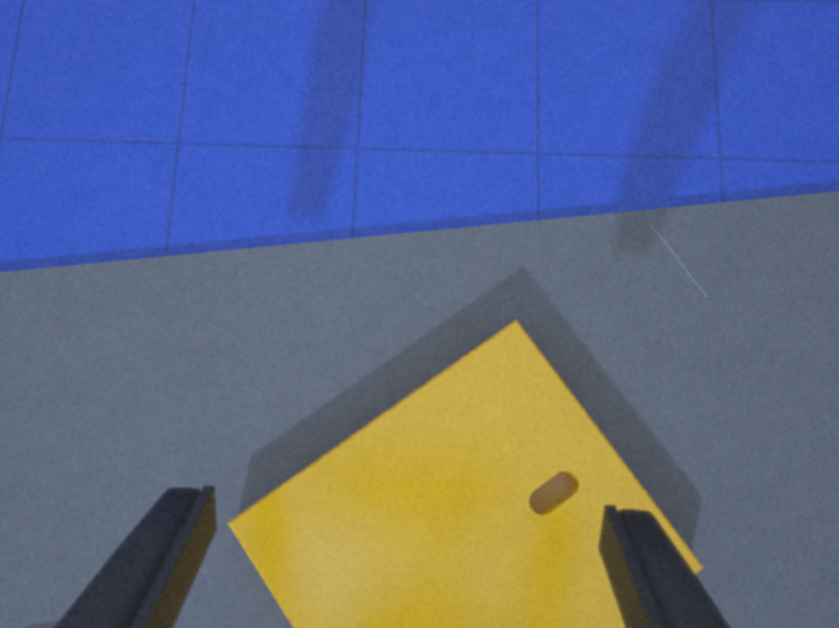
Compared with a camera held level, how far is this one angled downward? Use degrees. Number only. 77
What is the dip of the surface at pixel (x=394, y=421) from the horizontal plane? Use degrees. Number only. 0
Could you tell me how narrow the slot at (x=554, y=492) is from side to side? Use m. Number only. 0.005
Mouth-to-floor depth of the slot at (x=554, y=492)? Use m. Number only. 0.005
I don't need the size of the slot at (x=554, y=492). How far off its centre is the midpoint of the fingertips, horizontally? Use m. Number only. 0.029
